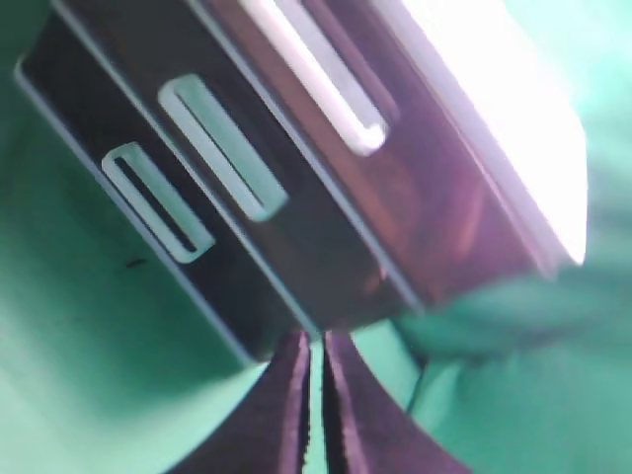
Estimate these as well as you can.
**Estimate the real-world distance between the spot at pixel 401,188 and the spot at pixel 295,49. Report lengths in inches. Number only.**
3.9

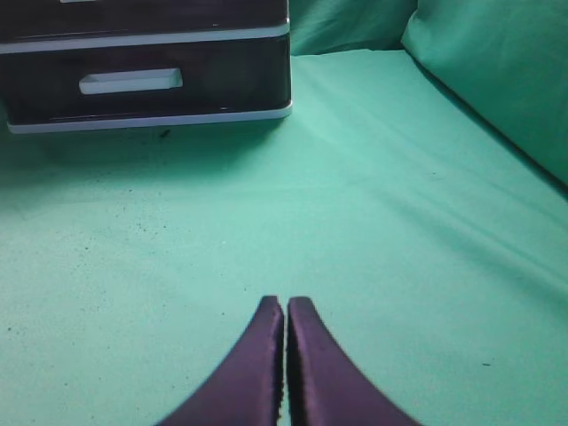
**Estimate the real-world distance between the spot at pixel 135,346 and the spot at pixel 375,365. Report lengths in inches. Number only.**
5.7

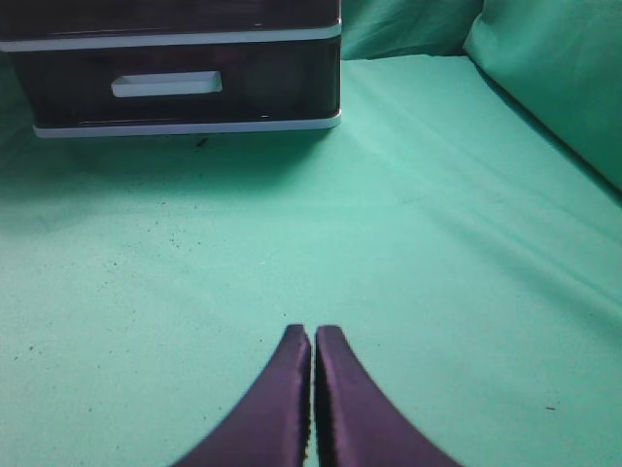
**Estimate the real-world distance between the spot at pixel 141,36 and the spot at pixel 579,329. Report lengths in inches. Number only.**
16.4

